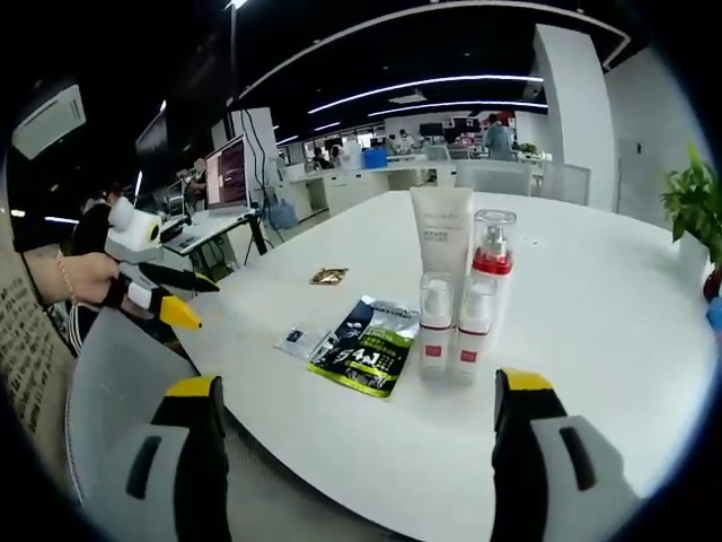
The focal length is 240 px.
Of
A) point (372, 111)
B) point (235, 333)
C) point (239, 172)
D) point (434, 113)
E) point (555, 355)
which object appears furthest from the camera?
point (372, 111)

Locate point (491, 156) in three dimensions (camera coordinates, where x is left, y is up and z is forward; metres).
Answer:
(-2.159, 1.866, 3.115)

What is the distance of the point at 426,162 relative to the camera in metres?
2.839

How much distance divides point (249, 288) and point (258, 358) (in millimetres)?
239

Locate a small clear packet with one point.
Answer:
(300,338)

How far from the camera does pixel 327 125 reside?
5.163 meters

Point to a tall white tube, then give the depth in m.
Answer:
(441, 232), 0.214 m

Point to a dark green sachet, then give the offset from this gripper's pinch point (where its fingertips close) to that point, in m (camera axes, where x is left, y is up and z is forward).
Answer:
[369, 349], offset (-0.002, -0.043, 0.158)

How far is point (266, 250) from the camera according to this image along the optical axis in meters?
0.866

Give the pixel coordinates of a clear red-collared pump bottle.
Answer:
[483, 296]

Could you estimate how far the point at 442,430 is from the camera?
0.574 feet

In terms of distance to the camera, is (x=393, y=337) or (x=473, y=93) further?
(x=473, y=93)

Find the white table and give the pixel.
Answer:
(587,328)

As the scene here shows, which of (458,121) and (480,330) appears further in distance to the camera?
(458,121)

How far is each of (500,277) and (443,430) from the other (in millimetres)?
151

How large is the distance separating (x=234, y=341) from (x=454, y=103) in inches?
235.63

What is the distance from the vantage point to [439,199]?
8.00 inches

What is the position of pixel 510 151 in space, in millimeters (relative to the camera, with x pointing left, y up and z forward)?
(-2402, 1885, 2854)

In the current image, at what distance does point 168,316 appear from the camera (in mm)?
187

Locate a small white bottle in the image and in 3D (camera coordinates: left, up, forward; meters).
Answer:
[434, 324], at (-0.065, -0.046, 0.192)

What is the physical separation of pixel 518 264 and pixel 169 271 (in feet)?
1.965

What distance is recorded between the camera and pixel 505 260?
0.179 m

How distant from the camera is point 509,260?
0.586 feet
